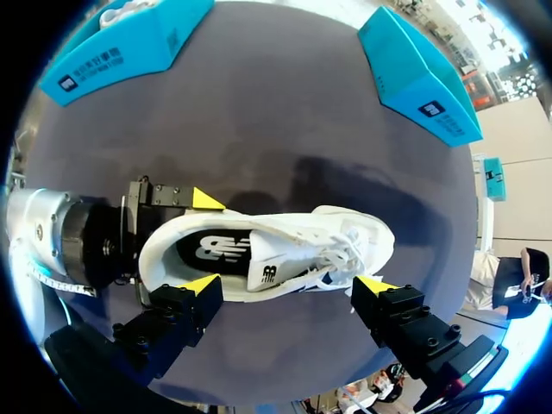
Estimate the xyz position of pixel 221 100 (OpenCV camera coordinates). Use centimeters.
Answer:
(-9.6, -16.0, 21.1)

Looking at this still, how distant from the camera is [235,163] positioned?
0.714 ft

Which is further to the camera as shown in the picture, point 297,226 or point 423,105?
point 423,105

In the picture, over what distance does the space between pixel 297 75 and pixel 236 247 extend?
0.926ft

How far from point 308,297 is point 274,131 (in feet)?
0.788

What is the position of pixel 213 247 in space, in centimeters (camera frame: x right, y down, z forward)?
(-7.5, 3.5, 16.9)

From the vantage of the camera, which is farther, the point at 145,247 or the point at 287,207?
the point at 287,207

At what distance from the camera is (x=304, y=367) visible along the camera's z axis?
0.780ft

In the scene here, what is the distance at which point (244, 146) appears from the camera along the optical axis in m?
0.221

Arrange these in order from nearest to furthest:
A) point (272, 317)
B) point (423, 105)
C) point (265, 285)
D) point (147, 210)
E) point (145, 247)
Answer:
1. point (145, 247)
2. point (265, 285)
3. point (147, 210)
4. point (272, 317)
5. point (423, 105)

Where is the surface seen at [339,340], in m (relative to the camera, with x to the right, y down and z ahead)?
(0.092, 0.230, 0.257)

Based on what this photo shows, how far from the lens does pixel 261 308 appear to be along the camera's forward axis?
0.222 meters

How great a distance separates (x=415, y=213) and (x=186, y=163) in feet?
1.348

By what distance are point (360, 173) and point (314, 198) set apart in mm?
94

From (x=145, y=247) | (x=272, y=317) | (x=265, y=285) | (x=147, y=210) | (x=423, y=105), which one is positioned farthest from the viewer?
(x=423, y=105)

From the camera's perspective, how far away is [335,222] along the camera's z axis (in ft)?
0.553

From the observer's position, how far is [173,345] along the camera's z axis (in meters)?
0.047

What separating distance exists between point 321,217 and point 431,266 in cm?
38.7

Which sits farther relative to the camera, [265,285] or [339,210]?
[339,210]

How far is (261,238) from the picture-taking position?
0.131m

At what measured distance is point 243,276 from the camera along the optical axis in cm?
18.1

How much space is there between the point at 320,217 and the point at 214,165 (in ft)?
0.477

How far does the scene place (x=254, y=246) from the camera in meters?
0.128
